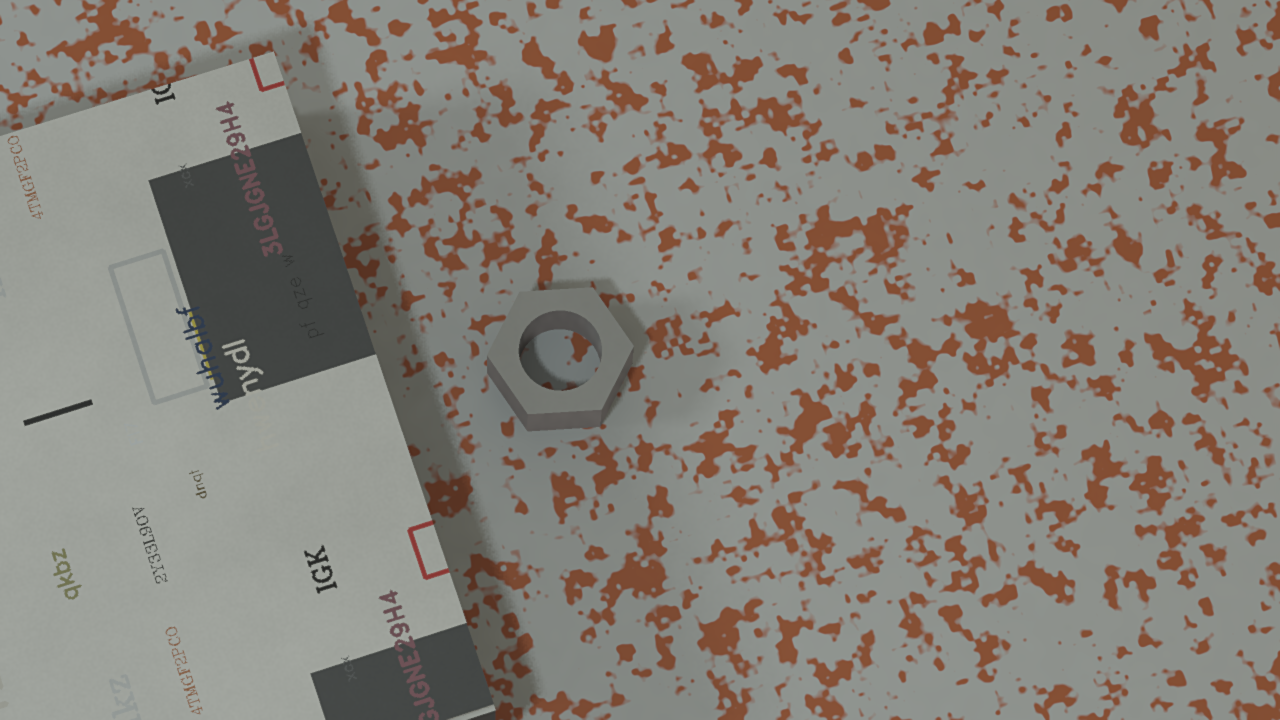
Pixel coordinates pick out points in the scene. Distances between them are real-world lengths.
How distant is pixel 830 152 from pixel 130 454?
16.2cm

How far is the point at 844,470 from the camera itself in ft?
3.393

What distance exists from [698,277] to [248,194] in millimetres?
97

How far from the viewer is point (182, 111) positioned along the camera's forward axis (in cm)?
101.4

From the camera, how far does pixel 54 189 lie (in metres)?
1.009

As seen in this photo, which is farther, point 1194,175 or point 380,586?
point 1194,175

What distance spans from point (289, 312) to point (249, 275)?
0.011 meters

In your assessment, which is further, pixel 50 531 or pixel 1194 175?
pixel 1194 175

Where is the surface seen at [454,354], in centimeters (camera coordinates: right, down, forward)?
(-3.8, -0.1, 103.9)

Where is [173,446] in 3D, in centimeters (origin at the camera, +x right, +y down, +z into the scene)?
(-9.1, 1.7, 99.5)

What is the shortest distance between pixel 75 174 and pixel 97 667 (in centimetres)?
10.0

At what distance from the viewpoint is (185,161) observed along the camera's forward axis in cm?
101.1

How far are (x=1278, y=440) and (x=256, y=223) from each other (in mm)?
212

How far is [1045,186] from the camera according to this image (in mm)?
1052

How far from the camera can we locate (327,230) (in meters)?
1.008

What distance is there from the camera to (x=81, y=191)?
100.9 cm

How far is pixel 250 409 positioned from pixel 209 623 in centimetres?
4.3

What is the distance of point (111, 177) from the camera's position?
1.010m

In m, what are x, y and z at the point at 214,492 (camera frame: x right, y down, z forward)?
(-0.083, 0.026, 0.993)

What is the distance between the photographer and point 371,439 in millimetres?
997
